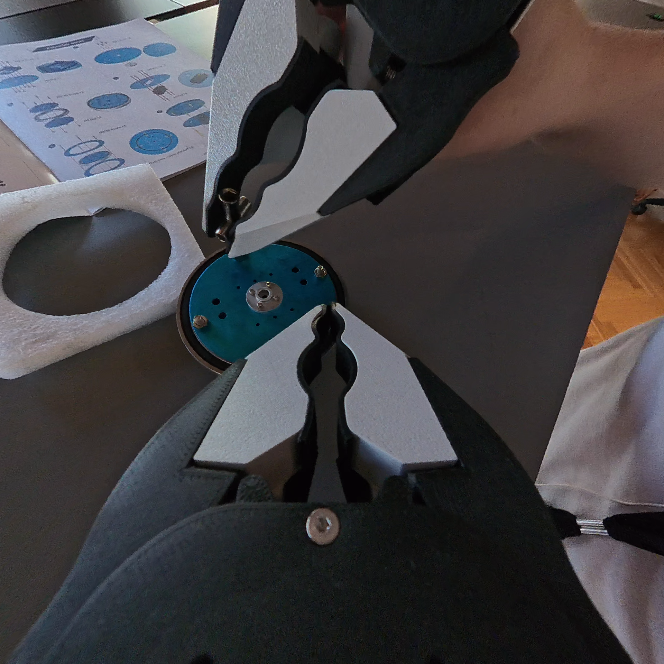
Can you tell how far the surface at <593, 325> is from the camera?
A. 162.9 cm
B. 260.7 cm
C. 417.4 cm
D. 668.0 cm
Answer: A
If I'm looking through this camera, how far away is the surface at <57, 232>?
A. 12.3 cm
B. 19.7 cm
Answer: B
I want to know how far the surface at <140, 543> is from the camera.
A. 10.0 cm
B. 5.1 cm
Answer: B
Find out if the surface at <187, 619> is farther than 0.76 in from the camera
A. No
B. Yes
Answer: B
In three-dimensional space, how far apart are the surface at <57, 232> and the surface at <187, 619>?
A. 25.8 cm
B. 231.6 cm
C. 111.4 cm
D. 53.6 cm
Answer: A
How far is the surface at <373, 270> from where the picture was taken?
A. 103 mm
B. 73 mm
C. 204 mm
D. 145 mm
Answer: C
